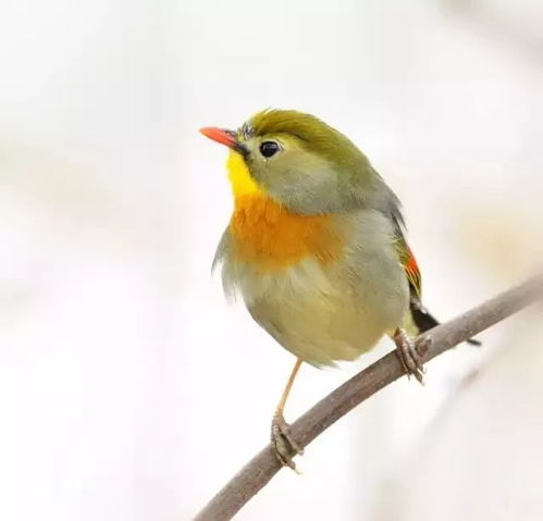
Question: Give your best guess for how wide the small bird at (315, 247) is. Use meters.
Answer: That'd be about 0.051 m.

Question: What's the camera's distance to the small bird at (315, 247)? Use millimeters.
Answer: 393 mm from the camera.

